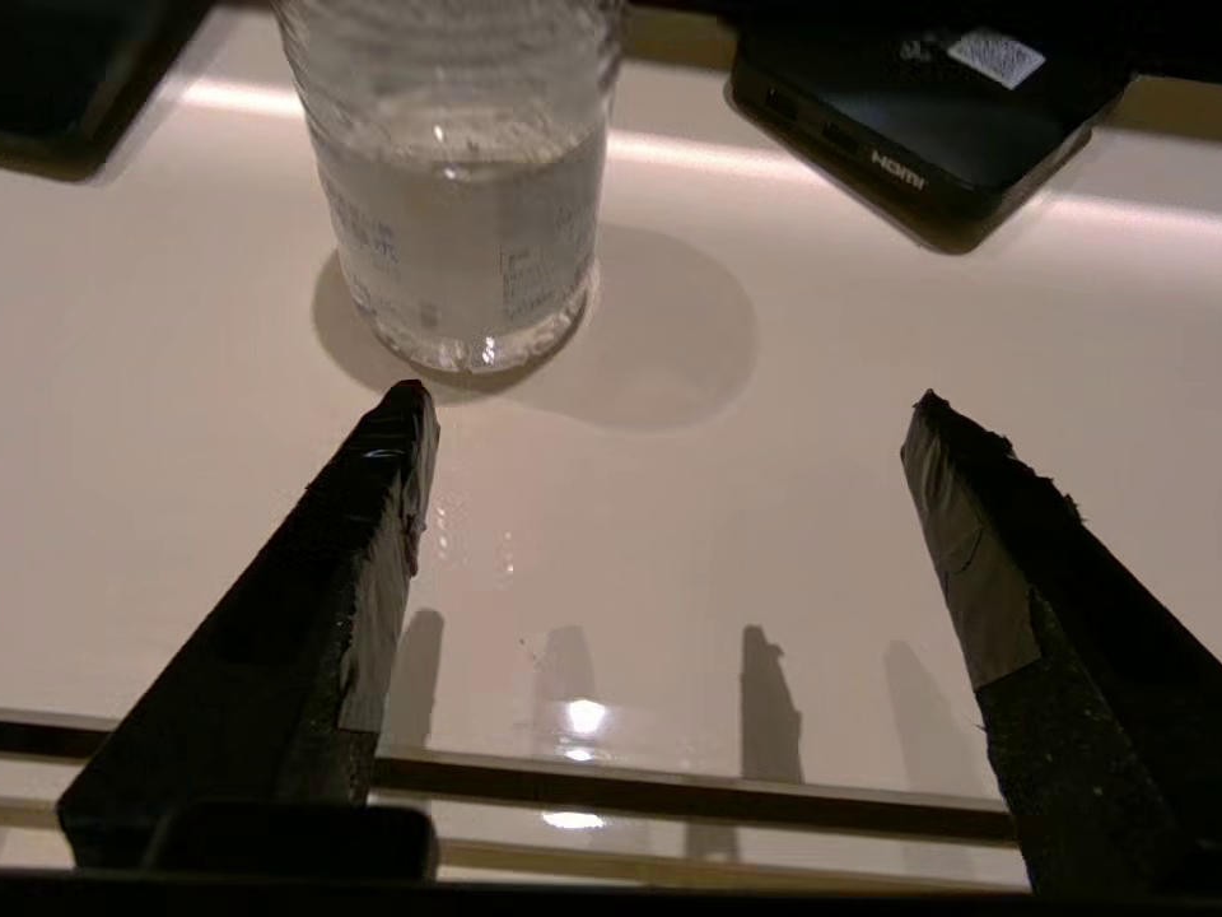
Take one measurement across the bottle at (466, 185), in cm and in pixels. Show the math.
True span ≈ 6.2 cm
Edge pixels: (323, 185), (598, 185)
Span in pixels = 598 - 323 = 275 px
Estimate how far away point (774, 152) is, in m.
0.27
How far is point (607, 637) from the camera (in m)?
0.19
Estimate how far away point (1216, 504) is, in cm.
22.1
